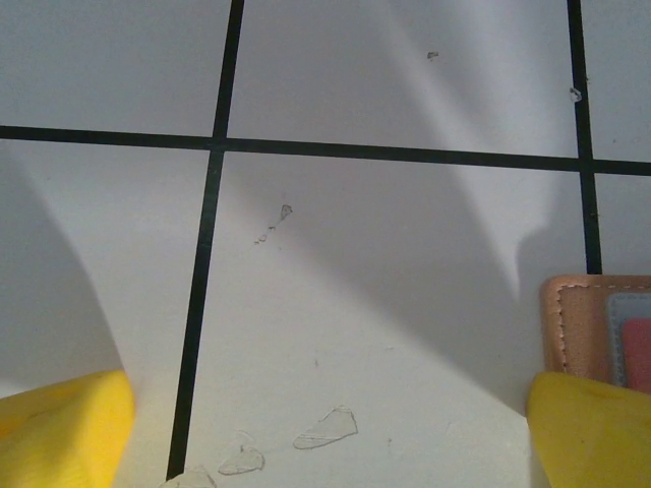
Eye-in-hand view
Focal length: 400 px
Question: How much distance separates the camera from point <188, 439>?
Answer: 9 cm

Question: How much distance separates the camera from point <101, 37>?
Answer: 12 cm

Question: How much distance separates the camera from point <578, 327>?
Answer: 10 cm

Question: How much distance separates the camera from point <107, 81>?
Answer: 11 cm

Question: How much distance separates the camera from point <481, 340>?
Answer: 10 cm

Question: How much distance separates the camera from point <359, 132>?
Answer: 11 cm

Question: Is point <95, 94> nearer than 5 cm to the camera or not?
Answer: no

